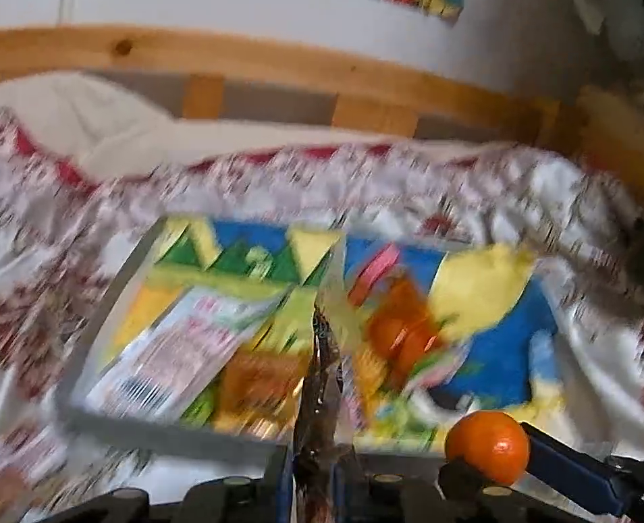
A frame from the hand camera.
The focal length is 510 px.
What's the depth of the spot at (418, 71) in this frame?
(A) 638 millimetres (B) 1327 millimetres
A

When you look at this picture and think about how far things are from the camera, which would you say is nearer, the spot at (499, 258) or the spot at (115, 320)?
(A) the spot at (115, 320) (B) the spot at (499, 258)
A

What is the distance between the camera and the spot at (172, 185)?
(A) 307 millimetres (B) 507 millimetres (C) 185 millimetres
B

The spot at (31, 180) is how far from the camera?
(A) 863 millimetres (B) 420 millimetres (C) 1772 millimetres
B

